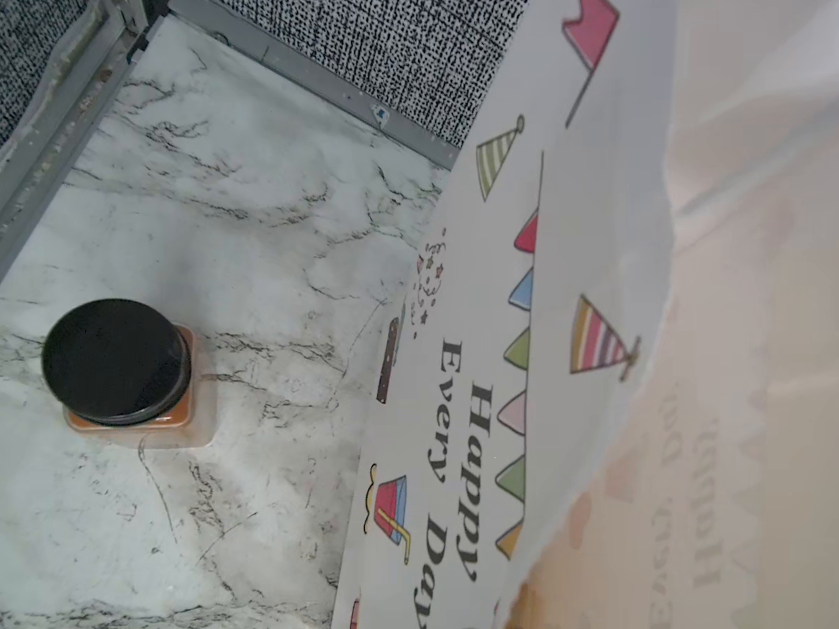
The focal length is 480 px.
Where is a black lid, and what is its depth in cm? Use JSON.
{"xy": [114, 358], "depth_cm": 17.3}
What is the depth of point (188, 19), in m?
0.328
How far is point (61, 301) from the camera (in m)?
0.257
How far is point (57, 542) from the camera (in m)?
0.237
